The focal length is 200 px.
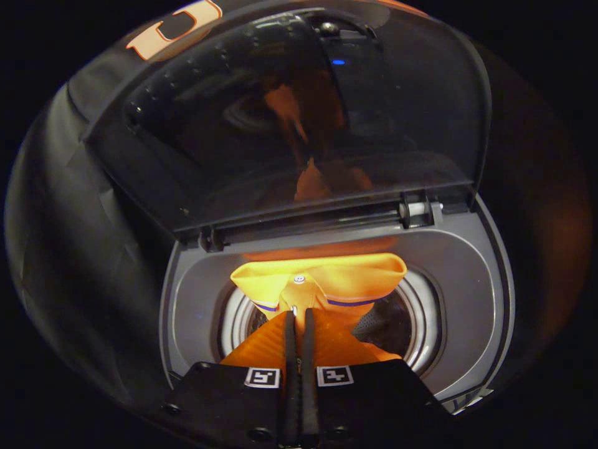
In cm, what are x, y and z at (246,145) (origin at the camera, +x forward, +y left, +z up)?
(14.5, 4.0, 7.1)

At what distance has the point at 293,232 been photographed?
0.668ft

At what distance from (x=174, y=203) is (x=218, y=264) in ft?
0.318

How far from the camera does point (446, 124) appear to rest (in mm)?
106

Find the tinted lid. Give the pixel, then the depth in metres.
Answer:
[294,118], 0.125 metres

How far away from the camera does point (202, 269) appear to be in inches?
8.91

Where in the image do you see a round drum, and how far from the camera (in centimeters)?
(418,324), 16.8 centimeters

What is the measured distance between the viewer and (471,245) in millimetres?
127

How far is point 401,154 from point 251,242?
0.568 ft

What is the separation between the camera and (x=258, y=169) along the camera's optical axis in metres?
0.163

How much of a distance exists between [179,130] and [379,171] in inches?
6.67

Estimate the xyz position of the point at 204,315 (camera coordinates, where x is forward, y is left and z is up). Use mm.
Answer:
(220, 124, -134)

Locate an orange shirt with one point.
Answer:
(325, 277)

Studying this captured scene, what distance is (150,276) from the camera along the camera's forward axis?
0.563m

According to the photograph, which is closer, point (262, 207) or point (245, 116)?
point (245, 116)

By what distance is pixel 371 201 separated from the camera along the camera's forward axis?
17.1 centimetres

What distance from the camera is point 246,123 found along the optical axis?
129 millimetres

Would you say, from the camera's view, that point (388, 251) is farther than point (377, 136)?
Yes

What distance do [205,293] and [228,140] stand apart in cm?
21.1

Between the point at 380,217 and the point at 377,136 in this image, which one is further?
the point at 380,217
